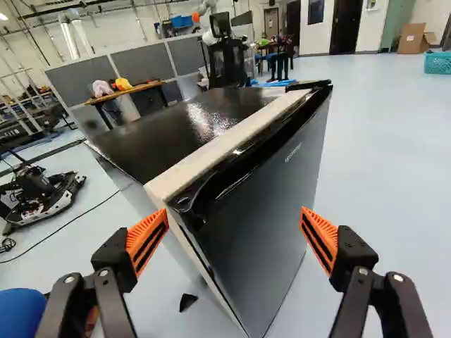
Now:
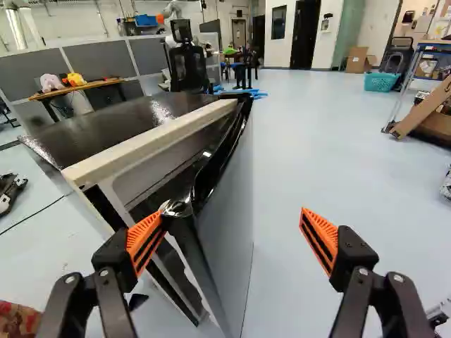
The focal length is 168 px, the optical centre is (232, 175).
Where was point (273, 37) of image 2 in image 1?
[309, 22]
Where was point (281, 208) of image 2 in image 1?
[335, 213]
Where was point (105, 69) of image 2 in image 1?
[147, 72]
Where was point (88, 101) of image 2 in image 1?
[133, 103]
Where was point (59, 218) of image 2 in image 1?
[114, 213]
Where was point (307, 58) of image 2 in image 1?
[351, 41]
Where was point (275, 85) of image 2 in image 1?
[314, 74]
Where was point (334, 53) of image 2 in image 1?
[383, 32]
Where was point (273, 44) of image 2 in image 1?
[310, 29]
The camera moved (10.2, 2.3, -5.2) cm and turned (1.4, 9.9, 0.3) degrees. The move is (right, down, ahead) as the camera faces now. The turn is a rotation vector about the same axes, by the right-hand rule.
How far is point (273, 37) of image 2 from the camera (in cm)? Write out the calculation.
In image 1: (309, 22)
Lens distortion: small
With the camera's turn undone = (309, 22) rotated by (-1.4, -9.9, -0.3) degrees = (274, 38)
Parallax in x = 274 - 273 = 1 px, too small to triangulate
Estimated depth ≈ 669.6 cm
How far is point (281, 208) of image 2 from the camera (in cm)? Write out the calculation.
In image 1: (335, 213)
Lens distortion: small
With the camera's turn undone = (335, 213) rotated by (-1.4, -9.9, -0.3) degrees = (299, 214)
Parallax in x = 299 - 281 = 18 px
Pixels from centre = 299 - 232 = 67 px
Depth = (focal length · move right - pixels from centre · move ahead) / parallax = (168 · 10.2 - 67 · (-5.2)) / 18 = (1713.6 - (-348.4)) / 18 = 2062 / 18 = 114.6 cm
